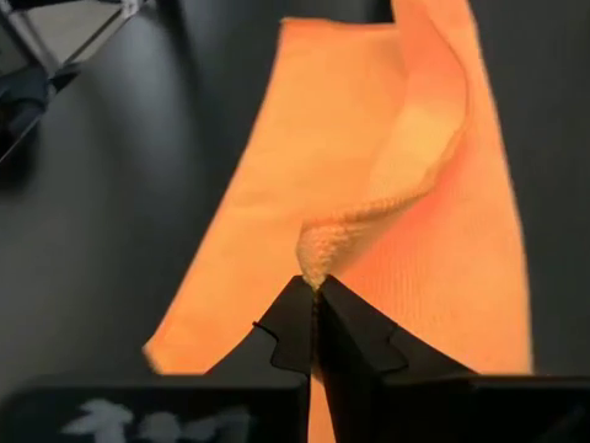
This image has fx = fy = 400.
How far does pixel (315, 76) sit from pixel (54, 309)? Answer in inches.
10 inches
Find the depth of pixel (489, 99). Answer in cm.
29 centimetres
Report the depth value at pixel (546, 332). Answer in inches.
7 inches
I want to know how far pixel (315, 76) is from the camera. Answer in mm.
347 millimetres
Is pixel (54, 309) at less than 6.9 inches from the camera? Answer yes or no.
no
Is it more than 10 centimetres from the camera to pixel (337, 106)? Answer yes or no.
yes
